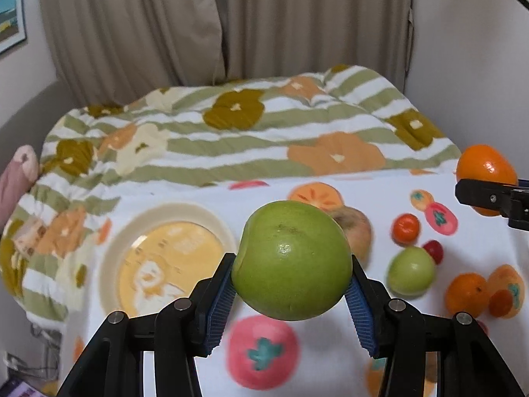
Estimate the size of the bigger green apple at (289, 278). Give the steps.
Actual size ≈ 4.8 cm
Edge pixels: (277, 319), (311, 205)
Apparent size = √((311 − 277)² + (319 − 205)²) = 119 px
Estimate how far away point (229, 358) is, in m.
0.199
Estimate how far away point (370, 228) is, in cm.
24.0
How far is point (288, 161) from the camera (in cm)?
66.7
